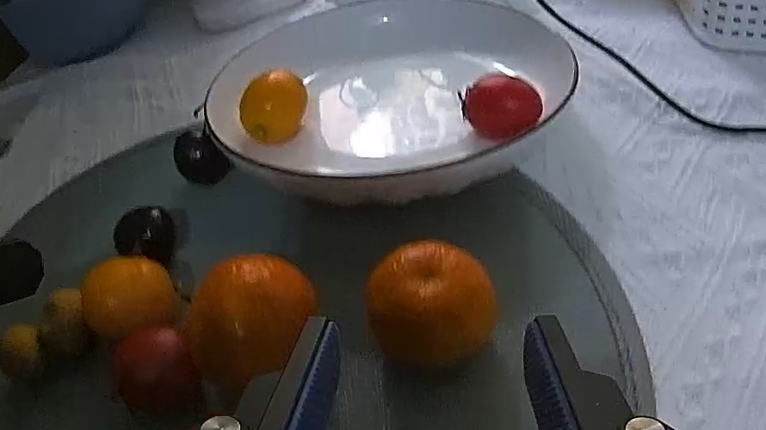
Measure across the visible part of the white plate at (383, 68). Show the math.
Actual span ~ 16.6 cm
Edge pixels: (212, 134), (576, 67)
Span in pixels = sqrt((576 - 212)**2 + (134 - 67)**2) = 370 px
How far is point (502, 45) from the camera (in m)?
0.28
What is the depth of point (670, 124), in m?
0.24
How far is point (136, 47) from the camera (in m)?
0.37
